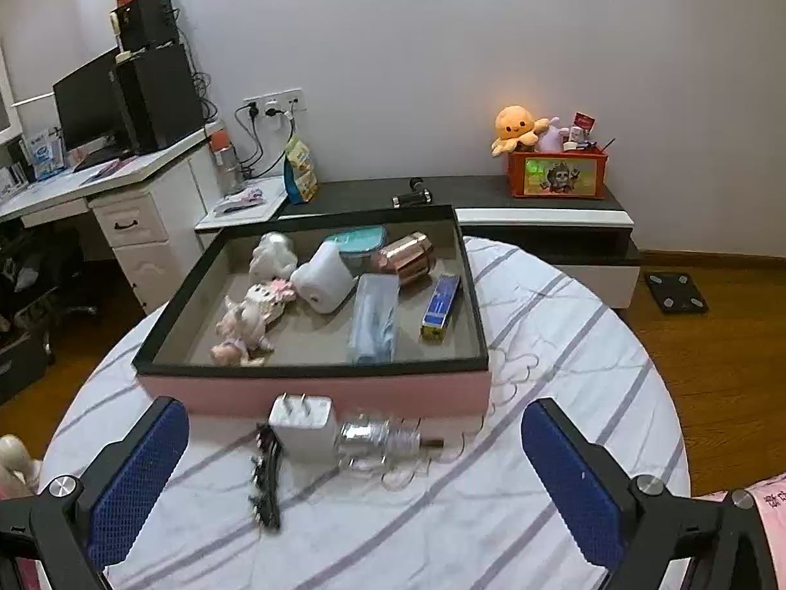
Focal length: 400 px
Operator: What gripper opening do I need for the soft plastic pouch? Roughly is fine. Tell me briefly.
Robot: Close to 33 mm.
Operator: Which one is deeper in the image, the blue slim box or the black toothed hair clip? Tell me briefly.
Robot: The blue slim box, I'd say.
Operator: I'm about to grab the boxy white charger plug. How wide is it? Roughly is fine. Tell me briefly.
Robot: Around 45 mm across.
Operator: Taking depth into account, what's the distance between the doll at (241, 331) and the black toothed hair clip at (265, 483)? Roughly is fine. Tell me briefly.
Robot: Around 139 mm, point to point.
Operator: Work out how far the blue slim box at (441, 305) is from the boxy white charger plug at (303, 425). Roughly is fine. Tell me briefly.
Robot: Roughly 169 mm.
Operator: what is distance between the shiny copper cylinder at (407, 256) and the soft plastic pouch at (375, 328)
Roughly is fine. Tell me briefly.
Robot: Straight line: 128 mm.
